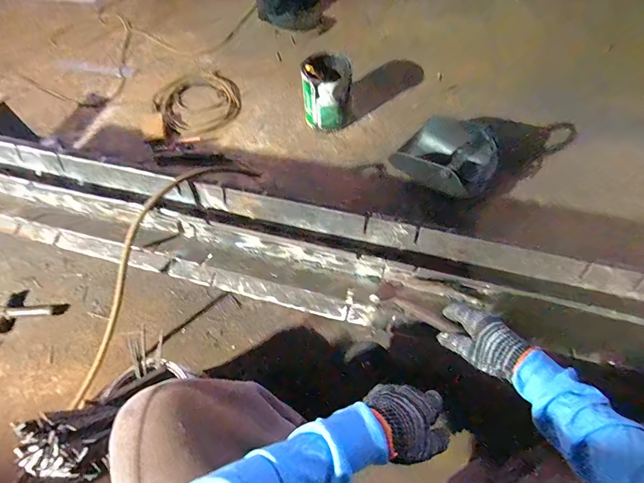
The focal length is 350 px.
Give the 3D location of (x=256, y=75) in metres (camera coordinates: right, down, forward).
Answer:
(-0.273, -0.699, 1.491)

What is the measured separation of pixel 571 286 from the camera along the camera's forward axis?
24.51 inches

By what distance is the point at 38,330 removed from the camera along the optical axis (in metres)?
0.925

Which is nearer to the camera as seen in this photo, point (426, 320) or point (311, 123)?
point (426, 320)

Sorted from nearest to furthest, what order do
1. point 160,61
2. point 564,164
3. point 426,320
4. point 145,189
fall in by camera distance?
point 426,320
point 145,189
point 564,164
point 160,61

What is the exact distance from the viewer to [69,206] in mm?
803

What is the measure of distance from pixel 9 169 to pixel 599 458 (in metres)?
1.206

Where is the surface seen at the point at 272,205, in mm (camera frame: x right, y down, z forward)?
(-100, -73, 712)

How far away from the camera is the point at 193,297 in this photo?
954mm

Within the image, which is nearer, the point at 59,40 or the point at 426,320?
the point at 426,320

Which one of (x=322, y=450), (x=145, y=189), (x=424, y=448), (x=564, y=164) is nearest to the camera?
(x=322, y=450)

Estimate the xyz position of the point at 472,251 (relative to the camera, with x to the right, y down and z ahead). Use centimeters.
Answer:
(27.9, 1.8, 64.8)

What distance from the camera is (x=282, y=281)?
0.674 meters

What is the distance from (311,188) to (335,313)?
1.887ft

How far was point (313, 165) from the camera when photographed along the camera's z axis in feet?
3.801

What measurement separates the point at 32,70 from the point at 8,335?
1293mm

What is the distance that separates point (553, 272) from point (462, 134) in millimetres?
579

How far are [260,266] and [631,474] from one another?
590 millimetres

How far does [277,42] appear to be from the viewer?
1.539 metres

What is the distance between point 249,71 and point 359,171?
0.760 metres

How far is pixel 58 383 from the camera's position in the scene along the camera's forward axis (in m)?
0.859

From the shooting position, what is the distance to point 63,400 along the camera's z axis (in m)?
0.834
